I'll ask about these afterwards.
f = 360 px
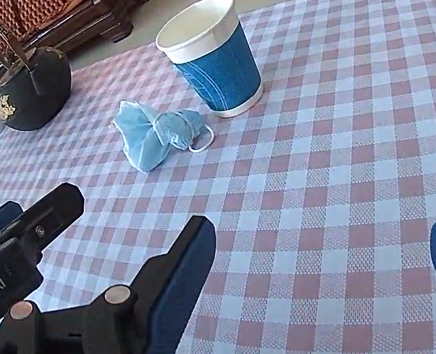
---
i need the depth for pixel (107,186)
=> 0.339m
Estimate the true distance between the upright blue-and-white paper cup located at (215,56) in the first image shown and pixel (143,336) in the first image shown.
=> 0.220m
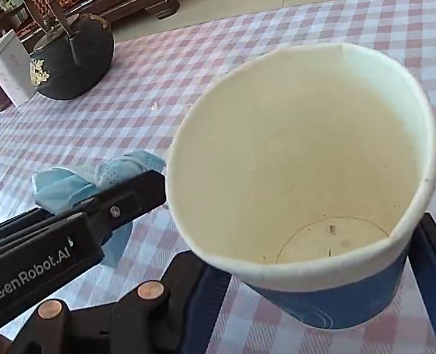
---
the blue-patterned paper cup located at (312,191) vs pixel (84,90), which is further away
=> pixel (84,90)
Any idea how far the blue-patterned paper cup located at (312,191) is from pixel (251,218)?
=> 0.026m
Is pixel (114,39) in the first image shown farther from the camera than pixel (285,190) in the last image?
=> yes
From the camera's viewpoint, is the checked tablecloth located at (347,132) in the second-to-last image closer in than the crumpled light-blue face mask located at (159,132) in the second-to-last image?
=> yes
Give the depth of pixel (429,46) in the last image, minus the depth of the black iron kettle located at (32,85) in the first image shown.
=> -0.229m
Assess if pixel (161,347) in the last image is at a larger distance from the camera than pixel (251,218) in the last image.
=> no
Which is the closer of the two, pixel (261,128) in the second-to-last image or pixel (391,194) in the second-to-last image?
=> pixel (391,194) in the second-to-last image
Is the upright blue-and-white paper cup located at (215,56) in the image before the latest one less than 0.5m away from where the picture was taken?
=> yes
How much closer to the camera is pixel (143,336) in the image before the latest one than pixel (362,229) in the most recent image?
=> 0.056m
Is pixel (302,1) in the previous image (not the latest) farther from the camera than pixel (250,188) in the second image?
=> yes
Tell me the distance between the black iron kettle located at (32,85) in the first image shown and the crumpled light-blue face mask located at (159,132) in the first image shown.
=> 0.310m
